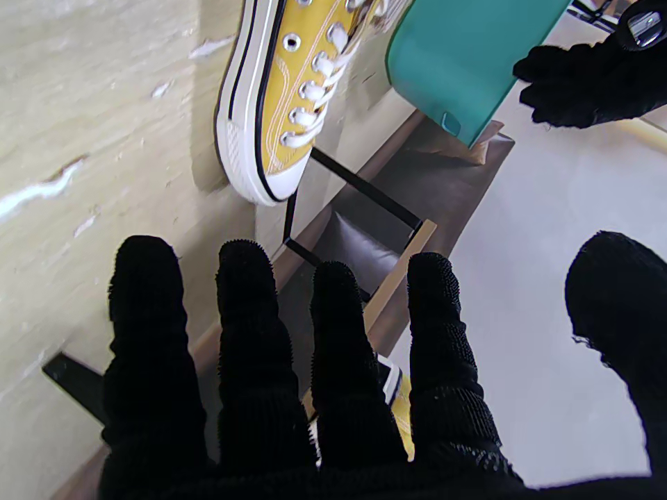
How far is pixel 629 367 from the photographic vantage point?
71 millimetres

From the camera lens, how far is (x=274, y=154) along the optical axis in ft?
0.847

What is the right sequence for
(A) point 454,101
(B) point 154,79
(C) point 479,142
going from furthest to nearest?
(C) point 479,142, (A) point 454,101, (B) point 154,79

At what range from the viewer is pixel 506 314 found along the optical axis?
0.588 m

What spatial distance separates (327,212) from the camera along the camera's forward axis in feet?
2.074

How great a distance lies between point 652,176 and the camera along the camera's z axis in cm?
75.8

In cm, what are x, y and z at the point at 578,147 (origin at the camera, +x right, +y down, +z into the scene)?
(50.6, -21.2, 77.7)

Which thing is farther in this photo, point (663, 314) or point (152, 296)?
point (152, 296)

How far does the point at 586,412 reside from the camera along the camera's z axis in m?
0.530

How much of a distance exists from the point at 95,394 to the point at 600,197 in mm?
846

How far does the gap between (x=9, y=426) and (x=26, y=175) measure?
20.3cm

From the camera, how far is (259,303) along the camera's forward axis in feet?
0.330

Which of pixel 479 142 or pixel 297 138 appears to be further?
pixel 479 142

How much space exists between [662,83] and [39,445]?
1.685 feet

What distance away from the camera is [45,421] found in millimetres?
296

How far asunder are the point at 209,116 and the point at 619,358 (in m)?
0.249

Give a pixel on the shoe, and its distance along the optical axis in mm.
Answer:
[281,96], 229 mm

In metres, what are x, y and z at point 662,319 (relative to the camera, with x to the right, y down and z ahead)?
(0.059, 0.013, 0.068)
